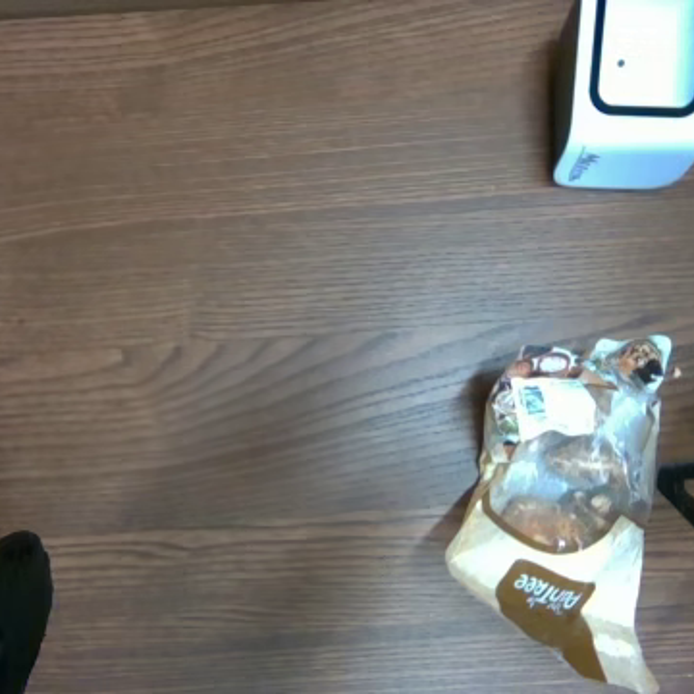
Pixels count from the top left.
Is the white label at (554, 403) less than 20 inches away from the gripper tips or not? Yes.
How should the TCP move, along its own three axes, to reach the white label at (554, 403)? 3.9 inches to the right; 4.1 inches down; 8.7 inches forward.
